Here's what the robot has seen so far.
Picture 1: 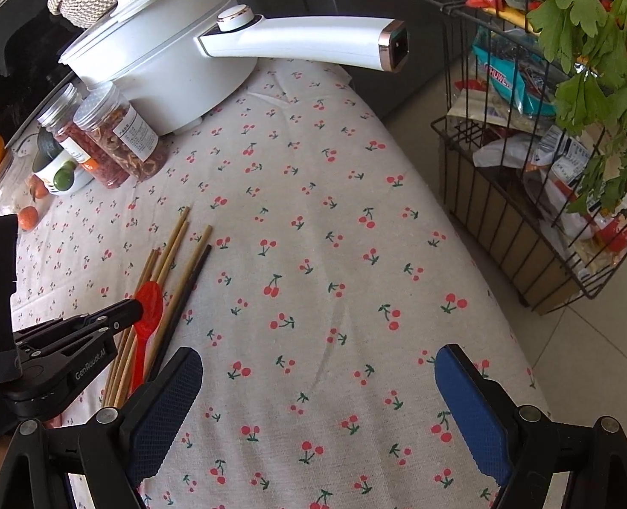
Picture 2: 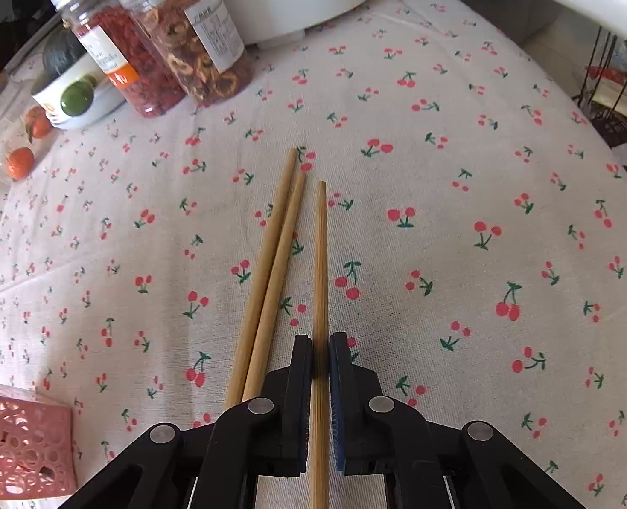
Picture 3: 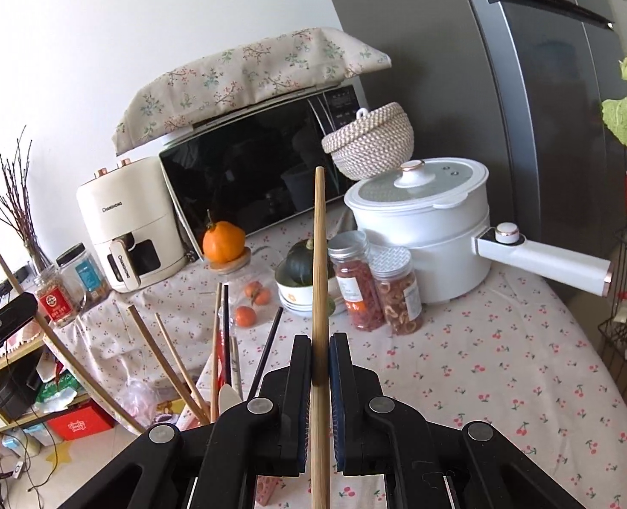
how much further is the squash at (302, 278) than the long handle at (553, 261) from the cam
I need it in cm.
~23.5 cm
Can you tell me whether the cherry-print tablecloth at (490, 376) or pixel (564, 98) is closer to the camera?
the cherry-print tablecloth at (490, 376)
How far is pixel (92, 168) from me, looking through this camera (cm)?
~77.6 cm
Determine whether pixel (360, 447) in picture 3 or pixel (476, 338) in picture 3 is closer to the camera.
pixel (360, 447) in picture 3
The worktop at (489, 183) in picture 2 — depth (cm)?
~14.5 cm
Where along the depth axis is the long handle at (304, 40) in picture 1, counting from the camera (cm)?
~20.8 cm
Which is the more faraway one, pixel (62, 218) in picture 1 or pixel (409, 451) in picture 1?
pixel (62, 218) in picture 1
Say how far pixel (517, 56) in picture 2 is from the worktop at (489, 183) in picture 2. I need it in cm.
~14.8 cm
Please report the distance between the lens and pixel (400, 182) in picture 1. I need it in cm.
~24.3 cm
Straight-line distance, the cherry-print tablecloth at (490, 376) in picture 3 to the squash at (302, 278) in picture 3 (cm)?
~34.1 cm
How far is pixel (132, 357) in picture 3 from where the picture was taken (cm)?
~68.3 cm
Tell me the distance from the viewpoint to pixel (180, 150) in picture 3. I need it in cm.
~57.8 cm
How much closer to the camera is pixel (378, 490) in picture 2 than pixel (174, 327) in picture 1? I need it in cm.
13.3 cm
